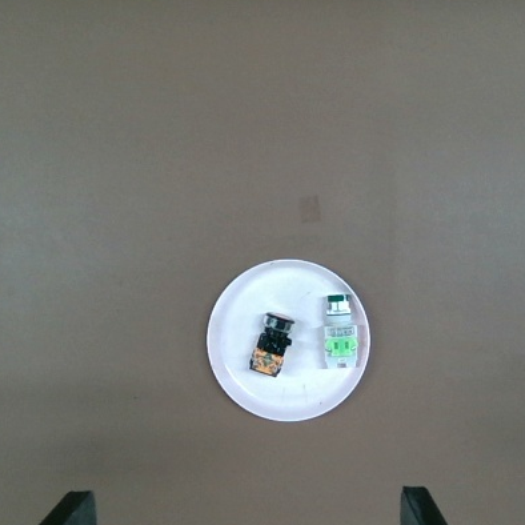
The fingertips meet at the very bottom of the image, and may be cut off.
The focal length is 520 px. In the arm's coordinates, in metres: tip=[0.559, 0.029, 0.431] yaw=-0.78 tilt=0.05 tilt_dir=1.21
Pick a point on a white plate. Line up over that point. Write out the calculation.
White plate: at (307, 380)
Spot straight below the gripper: (283, 345)
Offset right in the picture ≈ 0.027 m
Offset up in the picture ≈ -0.043 m
Picture right, in the arm's axes = (cos(yaw), sin(yaw)) = (cos(-0.78), sin(-0.78)) = (0.711, -0.703)
Picture up, in the arm's axes = (-sin(yaw), cos(yaw)) = (0.703, 0.711)
Move = offset right × picture right + offset up × picture up = 0.027 × (0.711, -0.703) + (-0.043) × (0.703, 0.711) = (-0.011, -0.050) m
Target = tip + move = (0.559, 0.029) + (-0.011, -0.050) = (0.548, -0.021) m
Distance to move = √((-0.011)² + (-0.050)²) = 0.051 m
Lined up before the move (within 0.02 m)? 0.051 ≥ 0.02, so no
